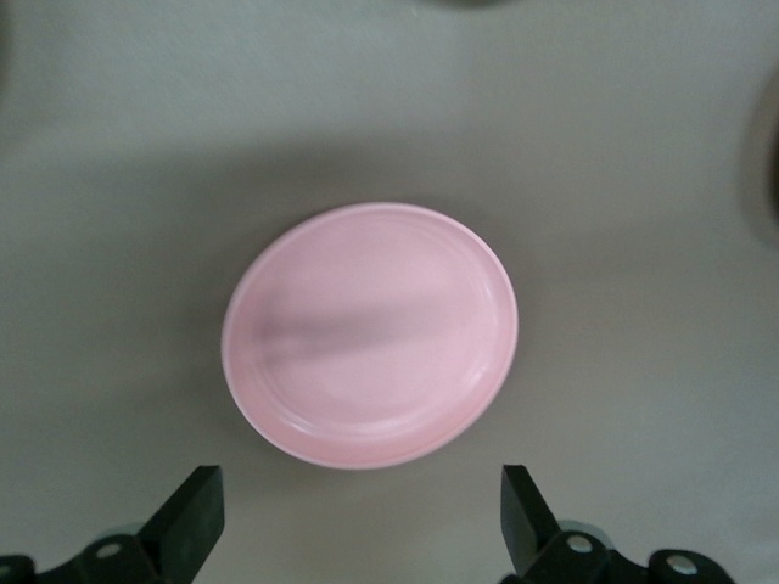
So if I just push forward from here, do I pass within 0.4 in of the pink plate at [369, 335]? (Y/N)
N
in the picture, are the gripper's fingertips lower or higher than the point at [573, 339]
lower
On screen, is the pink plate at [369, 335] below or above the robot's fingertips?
above
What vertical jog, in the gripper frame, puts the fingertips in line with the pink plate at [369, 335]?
up: 0.8 in
